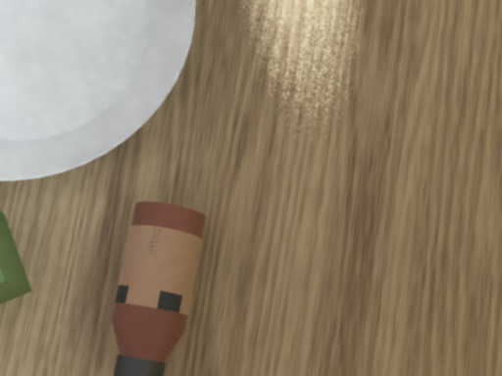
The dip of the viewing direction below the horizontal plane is 76°.
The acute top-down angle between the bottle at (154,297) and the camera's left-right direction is 80°.
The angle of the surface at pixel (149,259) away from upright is 81°.
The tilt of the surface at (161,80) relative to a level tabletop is 38°.
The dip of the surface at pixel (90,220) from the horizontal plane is 0°.
